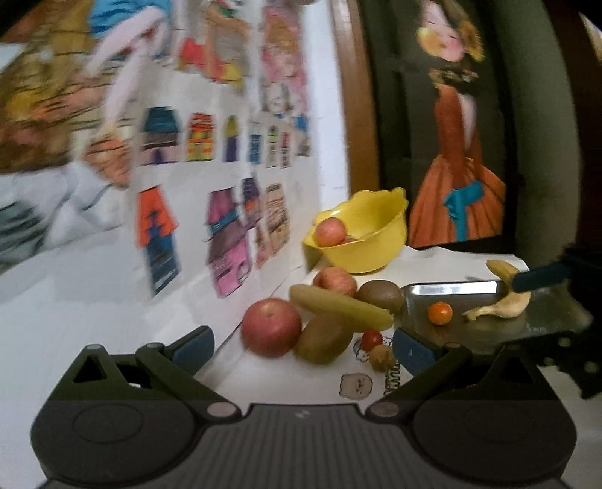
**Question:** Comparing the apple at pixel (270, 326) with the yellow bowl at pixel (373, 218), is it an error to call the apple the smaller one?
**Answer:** No

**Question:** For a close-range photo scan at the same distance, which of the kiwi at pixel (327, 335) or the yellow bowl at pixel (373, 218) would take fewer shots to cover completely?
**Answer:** The kiwi

